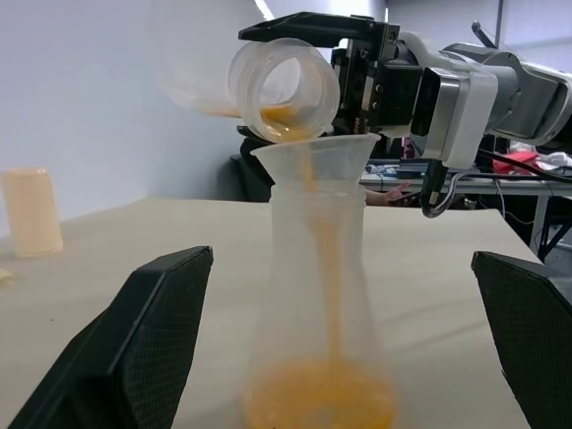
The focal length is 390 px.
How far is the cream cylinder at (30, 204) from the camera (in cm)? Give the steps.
True size ≈ 11.9 cm
Edges: (23, 168), (41, 255)
Size in the image = √((41 - 23)² + (255 - 168)²) = 89 px
Distance from the camera = focal length × true size / size in the image = 390 × 11.9 / 89 = 52.1 cm
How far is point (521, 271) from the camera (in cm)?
8.1
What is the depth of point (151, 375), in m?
0.06
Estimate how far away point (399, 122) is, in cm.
21.4
